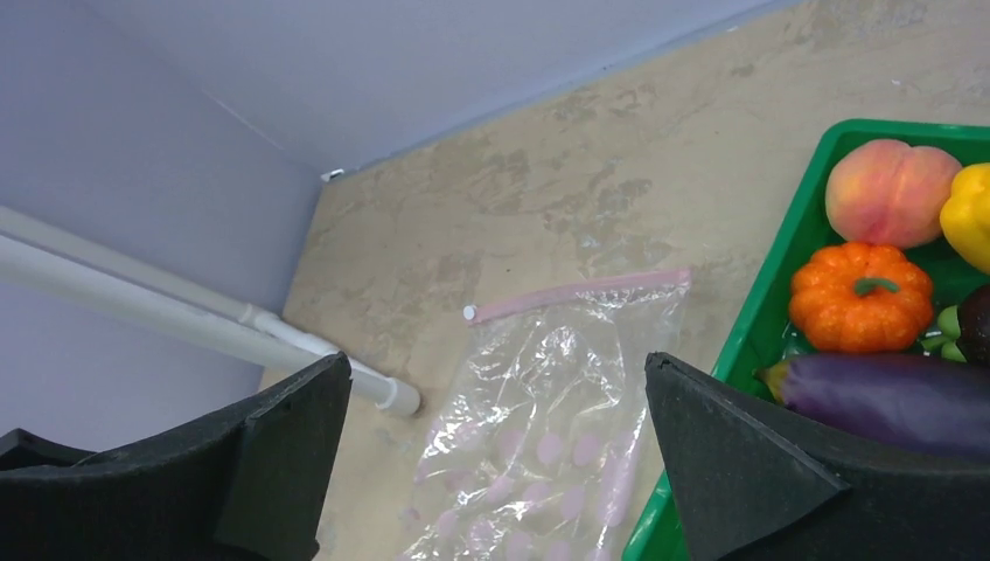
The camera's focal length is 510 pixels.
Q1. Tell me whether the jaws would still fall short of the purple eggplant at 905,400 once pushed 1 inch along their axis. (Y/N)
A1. Y.

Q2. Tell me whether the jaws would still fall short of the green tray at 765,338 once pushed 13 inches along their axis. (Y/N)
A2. N.

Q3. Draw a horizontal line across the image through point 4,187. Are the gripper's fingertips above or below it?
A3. Below.

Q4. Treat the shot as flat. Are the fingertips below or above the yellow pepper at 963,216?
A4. Below.

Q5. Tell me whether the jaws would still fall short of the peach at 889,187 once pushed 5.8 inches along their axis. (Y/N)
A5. Y.

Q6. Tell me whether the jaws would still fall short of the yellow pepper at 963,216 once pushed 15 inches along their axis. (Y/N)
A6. N.

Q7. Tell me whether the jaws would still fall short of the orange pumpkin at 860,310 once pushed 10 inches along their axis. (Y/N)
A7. N.

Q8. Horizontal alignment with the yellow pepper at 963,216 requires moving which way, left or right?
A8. Right.

